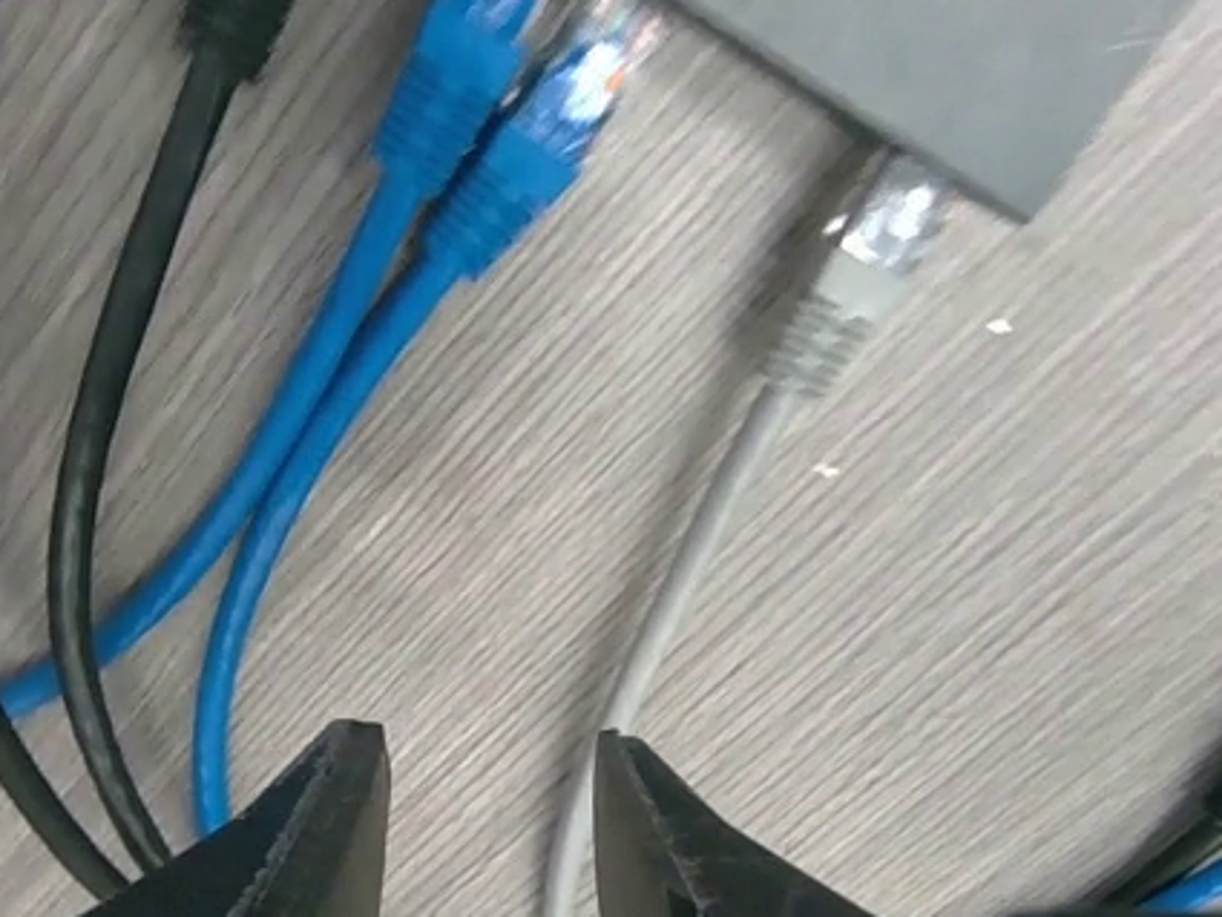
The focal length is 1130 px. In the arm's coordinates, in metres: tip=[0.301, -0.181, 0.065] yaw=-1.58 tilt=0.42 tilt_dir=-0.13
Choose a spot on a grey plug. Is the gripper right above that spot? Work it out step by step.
Grey plug: pixel (858, 260)
Going straight down, the gripper lands at: (472, 583)
Gap right in the picture ≈ 0.053 m
Gap up in the picture ≈ 0.056 m
Picture right, in the arm's axes = (cos(yaw), sin(yaw)) = (cos(-1.58), sin(-1.58)) = (-0.009, -1.000)
Picture up, in the arm's axes = (-sin(yaw), cos(yaw)) = (1.000, -0.009)
Move = gap right × picture right + gap up × picture up = 0.053 × (-0.009, -1.000) + 0.056 × (1.000, -0.009) = (0.056, -0.054) m
New position = tip + move = (0.301, -0.181) + (0.056, -0.054) = (0.357, -0.235) m
Length of the move = √(0.056² + (-0.054)²) = 0.078 m
Lined up (within 0.02 m)? 0.078 ≥ 0.02, so no
